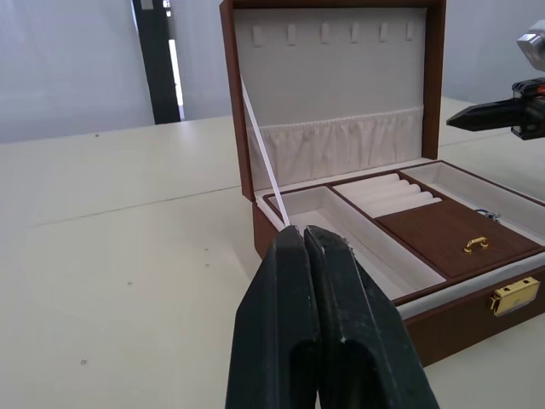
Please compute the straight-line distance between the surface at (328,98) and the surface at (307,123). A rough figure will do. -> 3 centimetres
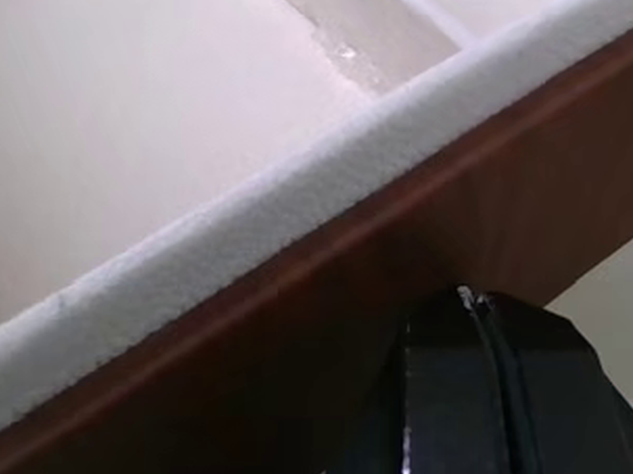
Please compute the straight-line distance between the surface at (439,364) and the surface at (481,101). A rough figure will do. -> 3 centimetres
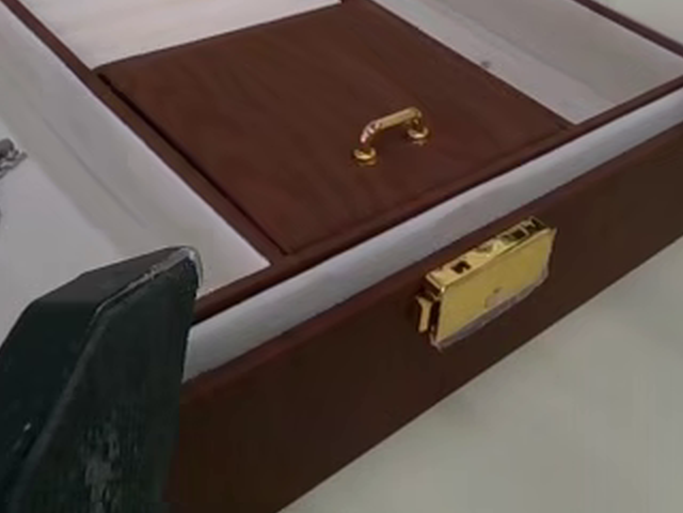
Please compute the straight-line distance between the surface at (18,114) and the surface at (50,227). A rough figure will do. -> 4 centimetres
